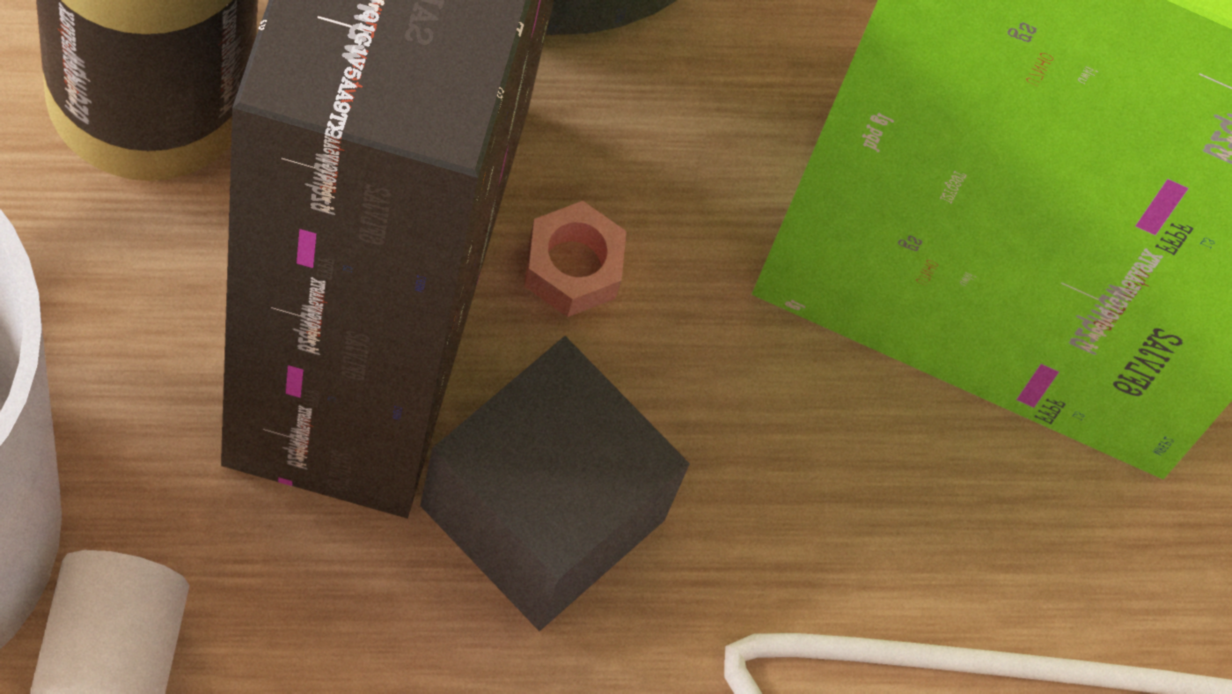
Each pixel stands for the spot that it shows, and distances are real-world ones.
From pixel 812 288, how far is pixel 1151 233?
96mm

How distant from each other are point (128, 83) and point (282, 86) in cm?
14.0

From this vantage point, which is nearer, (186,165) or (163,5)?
(163,5)

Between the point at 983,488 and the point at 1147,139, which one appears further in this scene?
the point at 983,488

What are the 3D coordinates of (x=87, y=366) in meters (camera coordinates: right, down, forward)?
(-0.107, 0.004, 0.658)

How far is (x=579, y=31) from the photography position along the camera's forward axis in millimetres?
691

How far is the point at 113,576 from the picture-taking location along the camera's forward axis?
617 mm

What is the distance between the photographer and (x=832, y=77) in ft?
2.307

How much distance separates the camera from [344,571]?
65.0 centimetres

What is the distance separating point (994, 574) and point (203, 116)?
0.610ft

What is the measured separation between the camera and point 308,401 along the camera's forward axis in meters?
0.607

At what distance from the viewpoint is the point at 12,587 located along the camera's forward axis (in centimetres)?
61.2

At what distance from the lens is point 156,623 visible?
0.618m

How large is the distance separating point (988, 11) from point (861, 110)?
0.171ft

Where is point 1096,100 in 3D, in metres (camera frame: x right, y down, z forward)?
(0.082, -0.042, 0.557)

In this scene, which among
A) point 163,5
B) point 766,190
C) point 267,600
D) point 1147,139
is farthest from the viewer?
point 766,190

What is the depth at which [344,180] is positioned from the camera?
0.513 meters

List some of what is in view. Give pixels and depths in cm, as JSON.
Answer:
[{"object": "box", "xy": [363, 229], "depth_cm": 52.8}, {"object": "cube", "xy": [552, 482], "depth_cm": 62.4}]
